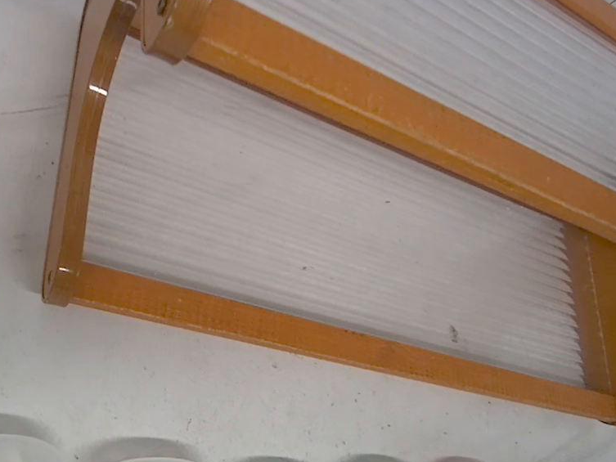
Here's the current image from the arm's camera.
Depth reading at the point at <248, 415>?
0.319 m
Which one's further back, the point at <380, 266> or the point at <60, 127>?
the point at <380, 266>
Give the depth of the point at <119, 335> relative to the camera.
0.282 m
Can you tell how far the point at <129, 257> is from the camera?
0.296 m
